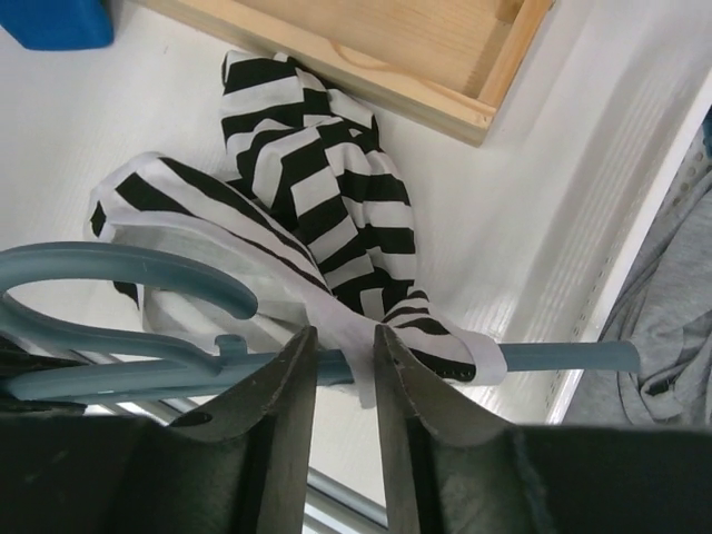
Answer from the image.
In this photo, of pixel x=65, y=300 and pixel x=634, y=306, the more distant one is pixel x=65, y=300.
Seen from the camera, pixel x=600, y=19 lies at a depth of 12.9 inches.
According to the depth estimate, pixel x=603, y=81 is 12.9 inches from the camera.
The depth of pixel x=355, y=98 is 14.1 inches.
